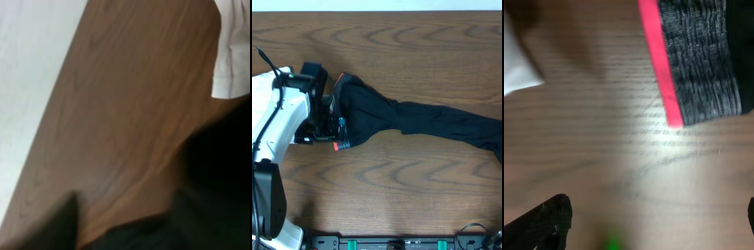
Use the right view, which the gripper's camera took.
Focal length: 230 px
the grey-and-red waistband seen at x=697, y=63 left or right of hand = right
